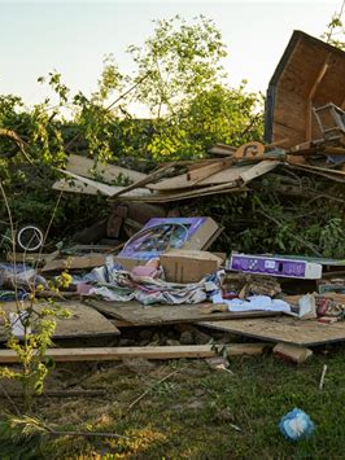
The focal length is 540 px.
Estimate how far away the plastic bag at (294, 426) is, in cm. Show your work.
Endpoints: (282, 434), (309, 416)
Physical size ≈ 15.1 cm
Size in pixels = sqrt((309 - 282)^2 + (434 - 416)^2) = 32 px
Distance from the camera = focal length * physical size / size in pixels = 540 * 15.1 / 32 = 254.8 cm
